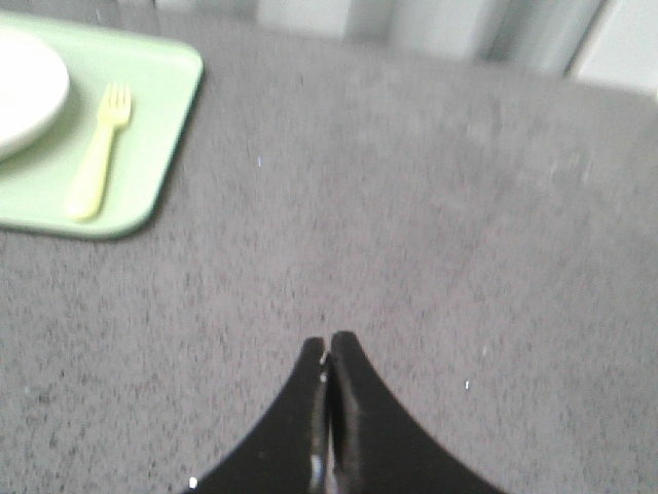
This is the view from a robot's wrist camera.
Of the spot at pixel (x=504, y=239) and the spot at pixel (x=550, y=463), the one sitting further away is the spot at pixel (x=504, y=239).
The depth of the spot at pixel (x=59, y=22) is 560 mm.
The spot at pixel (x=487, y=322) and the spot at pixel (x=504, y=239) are 96 mm apart.
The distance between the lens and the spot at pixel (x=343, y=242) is 397 mm.
